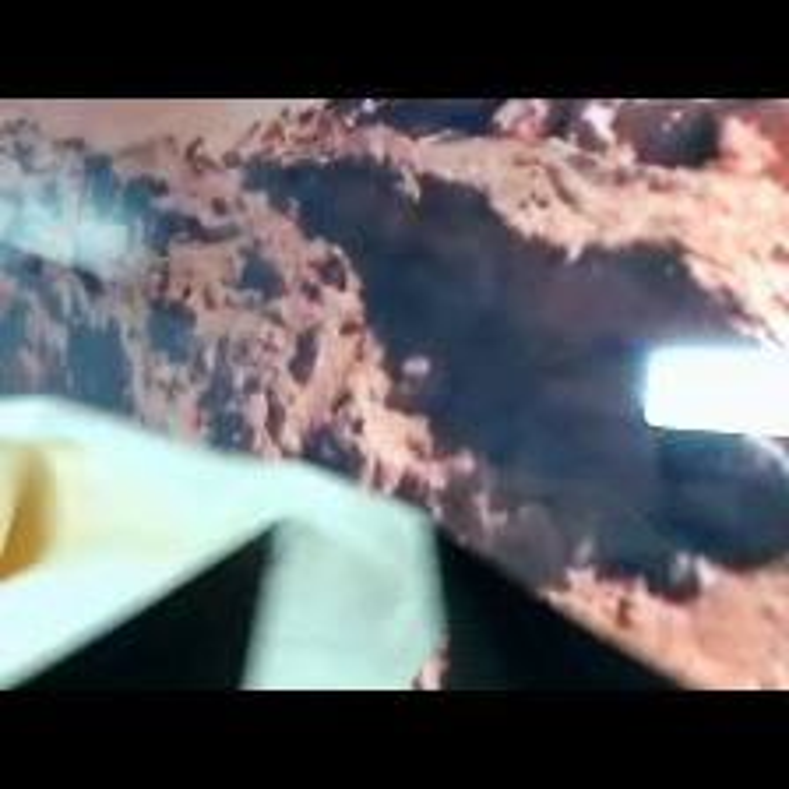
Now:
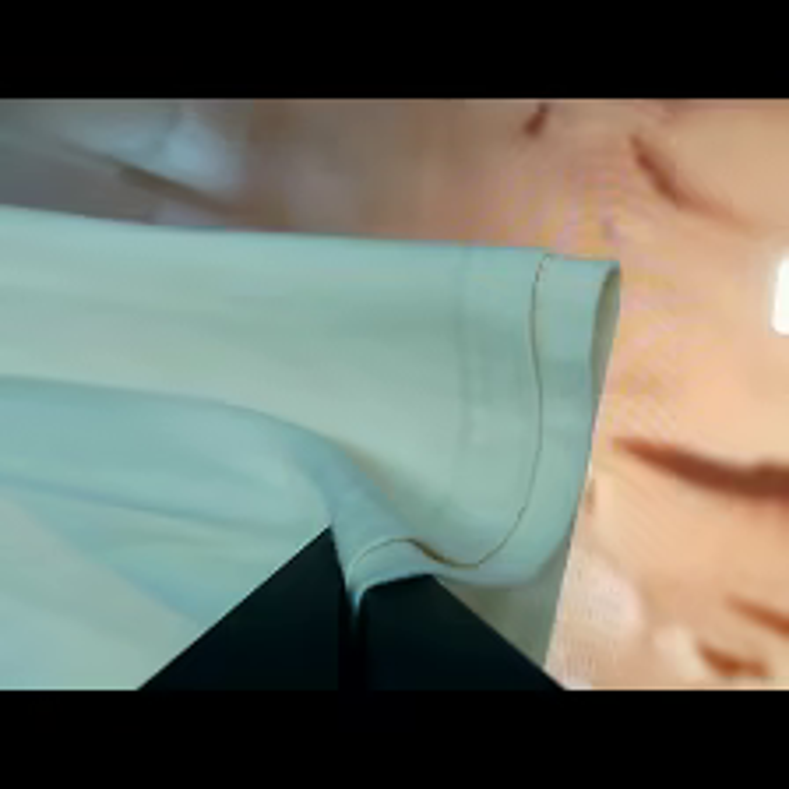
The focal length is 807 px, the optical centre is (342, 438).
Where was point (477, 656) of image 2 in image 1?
on the gripper
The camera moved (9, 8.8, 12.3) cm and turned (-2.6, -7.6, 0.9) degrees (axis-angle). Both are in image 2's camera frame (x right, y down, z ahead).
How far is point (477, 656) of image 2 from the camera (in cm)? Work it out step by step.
Same point in image 1: it moves with the camera, so can't triangulate
Depth by eye ≈ 13.4 cm
